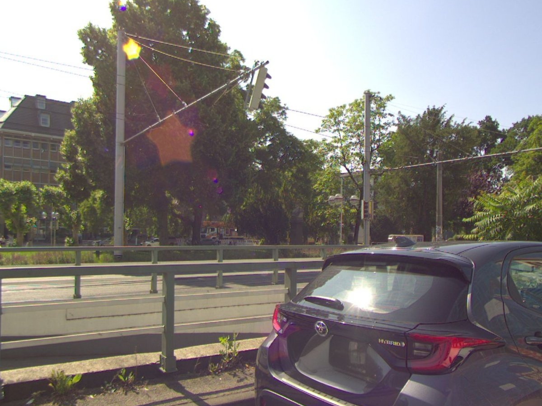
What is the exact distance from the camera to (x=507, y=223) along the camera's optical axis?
9275mm

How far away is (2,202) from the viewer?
141 feet

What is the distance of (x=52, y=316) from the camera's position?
24.5 feet

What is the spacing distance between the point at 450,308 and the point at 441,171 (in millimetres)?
33973

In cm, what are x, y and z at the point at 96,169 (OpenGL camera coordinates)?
(-893, 163, -2232)

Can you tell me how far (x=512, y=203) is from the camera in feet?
29.8

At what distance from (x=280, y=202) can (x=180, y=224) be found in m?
12.1

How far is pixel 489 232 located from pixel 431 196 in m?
30.3

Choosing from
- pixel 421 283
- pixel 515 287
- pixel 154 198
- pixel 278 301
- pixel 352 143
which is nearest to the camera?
pixel 421 283

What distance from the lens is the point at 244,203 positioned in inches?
2017

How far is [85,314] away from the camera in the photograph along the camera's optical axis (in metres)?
7.79

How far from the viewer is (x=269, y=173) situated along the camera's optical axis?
41059 millimetres

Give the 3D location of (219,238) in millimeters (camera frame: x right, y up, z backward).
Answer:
(-8917, -5901, -75582)

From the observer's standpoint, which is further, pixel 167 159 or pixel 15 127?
pixel 15 127

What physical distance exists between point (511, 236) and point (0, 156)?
228ft

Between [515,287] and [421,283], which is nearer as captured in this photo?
[421,283]

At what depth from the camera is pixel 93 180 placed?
72.8 ft

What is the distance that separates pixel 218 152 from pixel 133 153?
15.0 ft

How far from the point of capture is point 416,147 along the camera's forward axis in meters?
37.0

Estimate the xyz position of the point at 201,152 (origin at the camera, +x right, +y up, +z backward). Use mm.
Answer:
(-3598, 2511, -22835)

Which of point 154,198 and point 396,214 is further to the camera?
point 396,214

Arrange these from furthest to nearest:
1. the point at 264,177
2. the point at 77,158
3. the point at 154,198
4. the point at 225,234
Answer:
1. the point at 225,234
2. the point at 264,177
3. the point at 154,198
4. the point at 77,158

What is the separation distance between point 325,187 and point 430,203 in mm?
20527
